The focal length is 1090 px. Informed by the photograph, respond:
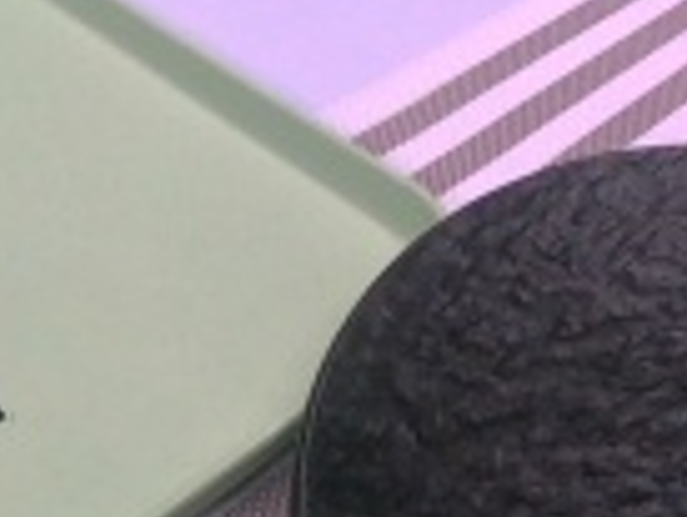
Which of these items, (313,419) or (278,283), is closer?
(313,419)

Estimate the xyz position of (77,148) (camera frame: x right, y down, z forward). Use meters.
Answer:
(-0.072, -0.030, 0.300)

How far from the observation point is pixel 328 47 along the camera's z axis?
34.3 centimetres

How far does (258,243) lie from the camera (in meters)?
0.27

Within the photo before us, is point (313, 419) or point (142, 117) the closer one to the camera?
point (313, 419)

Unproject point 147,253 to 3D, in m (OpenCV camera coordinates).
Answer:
(-0.048, -0.001, 0.270)

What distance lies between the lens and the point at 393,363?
22.1cm

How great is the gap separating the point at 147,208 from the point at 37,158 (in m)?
0.04

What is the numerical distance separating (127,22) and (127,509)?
0.17 meters

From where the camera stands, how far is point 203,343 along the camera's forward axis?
0.813 ft

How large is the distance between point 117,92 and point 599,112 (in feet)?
0.46

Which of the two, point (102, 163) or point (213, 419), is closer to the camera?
point (213, 419)

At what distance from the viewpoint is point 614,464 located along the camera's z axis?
21.6 cm

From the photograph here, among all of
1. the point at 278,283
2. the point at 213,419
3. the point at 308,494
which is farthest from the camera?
the point at 278,283

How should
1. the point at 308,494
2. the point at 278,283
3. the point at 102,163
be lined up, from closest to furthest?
the point at 308,494 < the point at 278,283 < the point at 102,163

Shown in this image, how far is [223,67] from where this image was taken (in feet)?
1.01

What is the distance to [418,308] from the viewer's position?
23.2cm

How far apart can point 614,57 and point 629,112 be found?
2.9 centimetres

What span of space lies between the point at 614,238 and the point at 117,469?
0.12 meters

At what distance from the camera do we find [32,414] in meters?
0.23

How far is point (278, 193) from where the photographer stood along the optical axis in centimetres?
28.6

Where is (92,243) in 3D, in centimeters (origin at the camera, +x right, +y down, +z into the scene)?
(-6.2, -0.4, 27.3)

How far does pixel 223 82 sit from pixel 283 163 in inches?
1.26
